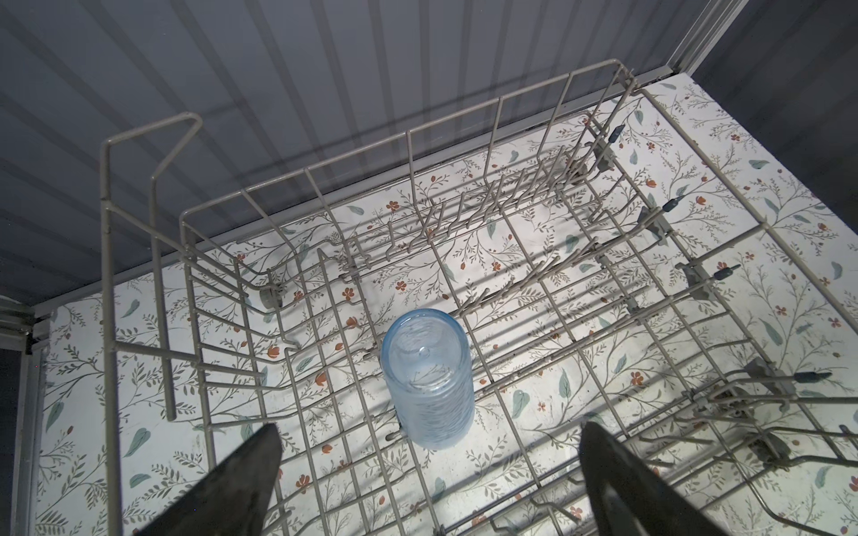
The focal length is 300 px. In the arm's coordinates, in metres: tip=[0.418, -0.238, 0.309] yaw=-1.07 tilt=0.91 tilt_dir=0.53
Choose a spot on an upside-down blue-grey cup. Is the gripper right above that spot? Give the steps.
Upside-down blue-grey cup: pixel (429, 385)
Where the gripper would land: (434, 429)
Gap right in the picture ≈ -0.002 m
Gap up in the picture ≈ 0.026 m
Picture right, in the arm's axes = (cos(yaw), sin(yaw)) = (cos(-1.07), sin(-1.07)) = (0.480, -0.877)
Picture up, in the arm's axes = (-sin(yaw), cos(yaw)) = (0.877, 0.480)
Move = gap right × picture right + gap up × picture up = -0.002 × (0.480, -0.877) + 0.026 × (0.877, 0.480) = (0.022, 0.014) m
Target = tip + move = (0.418, -0.238) + (0.022, 0.014) = (0.440, -0.224) m
Distance to move = √(0.022² + 0.014²) = 0.026 m
Lined up (within 0.02 m)? 0.026 ≥ 0.02, so no
